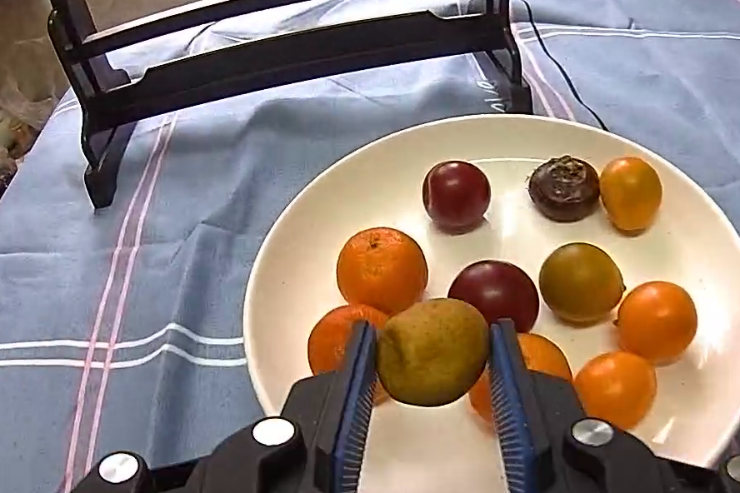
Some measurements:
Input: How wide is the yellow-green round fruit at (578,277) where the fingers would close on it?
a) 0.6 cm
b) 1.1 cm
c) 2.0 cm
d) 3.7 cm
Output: d
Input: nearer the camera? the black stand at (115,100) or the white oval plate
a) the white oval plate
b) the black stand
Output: a
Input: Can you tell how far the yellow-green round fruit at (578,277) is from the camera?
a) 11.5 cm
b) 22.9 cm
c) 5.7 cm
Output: b
